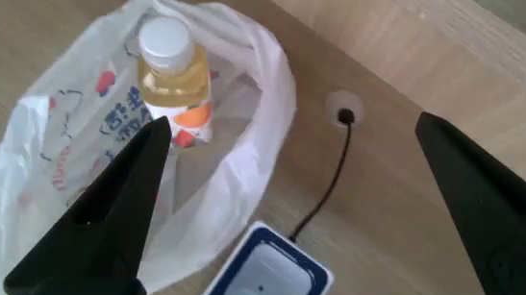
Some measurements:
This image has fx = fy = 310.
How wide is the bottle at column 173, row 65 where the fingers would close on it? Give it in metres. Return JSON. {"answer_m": 0.059}
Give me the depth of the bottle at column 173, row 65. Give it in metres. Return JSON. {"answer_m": 0.241}
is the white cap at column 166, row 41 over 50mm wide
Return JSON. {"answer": false}
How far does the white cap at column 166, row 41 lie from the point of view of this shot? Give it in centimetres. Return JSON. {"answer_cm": 23.4}
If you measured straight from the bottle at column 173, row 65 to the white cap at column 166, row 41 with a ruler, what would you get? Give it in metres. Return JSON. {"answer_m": 0.018}
